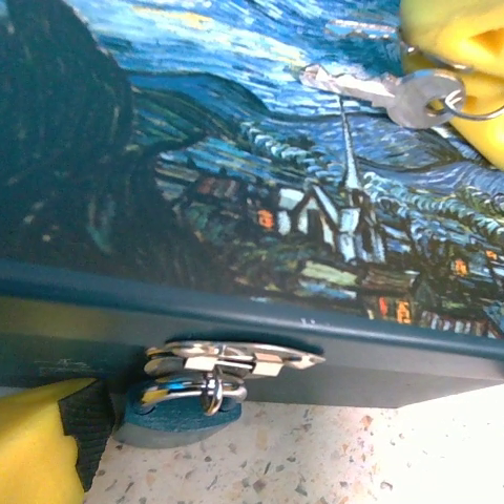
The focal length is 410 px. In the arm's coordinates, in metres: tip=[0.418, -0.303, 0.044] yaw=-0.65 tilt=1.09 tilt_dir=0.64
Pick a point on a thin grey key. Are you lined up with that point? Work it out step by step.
Thin grey key: pixel (371, 89)
Where the gripper would land if lowered straight down: (307, 401)
Error right in the picture ≈ -0.012 m (measured parallel to the ground, though from here the point appears right of the landing spot)
Error up in the picture ≈ 0.046 m
Picture right, in the arm's axes = (cos(yaw), sin(yaw)) = (cos(-0.65), sin(-0.65)) = (0.796, -0.605)
Picture up, in the arm's axes = (-sin(yaw), cos(yaw)) = (0.605, 0.796)
Move = error right * picture right + error up * picture up = -0.012 * (0.796, -0.605) + 0.046 * (0.605, 0.796) = (0.018, 0.044) m
Goal = tip + move = (0.418, -0.303) + (0.018, 0.044) = (0.436, -0.259) m
Length of the move = sqrt(0.018^2 + 0.044^2) = 0.048 m
Lined up (within 0.02 m)? 0.048 >= 0.02, so no
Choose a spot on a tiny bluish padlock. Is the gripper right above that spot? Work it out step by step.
Tiny bluish padlock: pixel (176, 423)
Where the gripper would land if lowered straight down: (307, 401)
Error right in the picture ≈ -0.027 m
Error up in the picture ≈ -0.006 m
Picture right, in the arm's axes = (cos(yaw), sin(yaw)) = (cos(-0.65), sin(-0.65)) = (0.796, -0.605)
Picture up, in the arm's axes = (-sin(yaw), cos(yaw)) = (0.605, 0.796)
Move = error right * picture right + error up * picture up = -0.027 * (0.796, -0.605) + (-0.006) * (0.605, 0.796) = (-0.025, 0.012) m
Goal = tip + move = (0.418, -0.303) + (-0.025, 0.012) = (0.393, -0.291) m
Length of the move = sqrt((-0.025)^2 + 0.012^2) = 0.028 m
Lined up (within 0.02 m)? 0.028 >= 0.02, so no
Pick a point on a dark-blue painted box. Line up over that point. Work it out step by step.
Dark-blue painted box: pixel (281, 189)
Where the gripper would land if lowered straight down: (307, 401)
Error right in the picture ≈ -0.027 m
Error up in the picture ≈ 0.019 m
Picture right, in the arm's axes = (cos(yaw), sin(yaw)) = (cos(-0.65), sin(-0.65)) = (0.796, -0.605)
Picture up, in the arm's axes = (-sin(yaw), cos(yaw)) = (0.605, 0.796)
Move = error right * picture right + error up * picture up = -0.027 * (0.796, -0.605) + 0.019 * (0.605, 0.796) = (-0.010, 0.031) m
Goal = tip + move = (0.418, -0.303) + (-0.010, 0.031) = (0.408, -0.272) m
Length of the move = sqrt((-0.010)^2 + 0.031^2) = 0.033 m
Already lined up (within 0.02 m)? 0.033 >= 0.02, so no
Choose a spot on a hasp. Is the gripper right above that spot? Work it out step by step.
Hasp: pixel (234, 360)
Where the gripper would land if lowered straight down: (307, 401)
Error right in the picture ≈ -0.027 m
Error up in the picture ≈ -0.001 m
Picture right, in the arm's axes = (cos(yaw), sin(yaw)) = (cos(-0.65), sin(-0.65)) = (0.796, -0.605)
Picture up, in the arm's axes = (-sin(yaw), cos(yaw)) = (0.605, 0.796)
Move = error right * picture right + error up * picture up = -0.027 * (0.796, -0.605) + (-0.001) * (0.605, 0.796) = (-0.022, 0.016) m
Goal = tip + move = (0.418, -0.303) + (-0.022, 0.016) = (0.396, -0.287) m
Length of the move = sqrt((-0.022)^2 + 0.016^2) = 0.027 m
Lined up (within 0.02 m)? 0.027 >= 0.02, so no
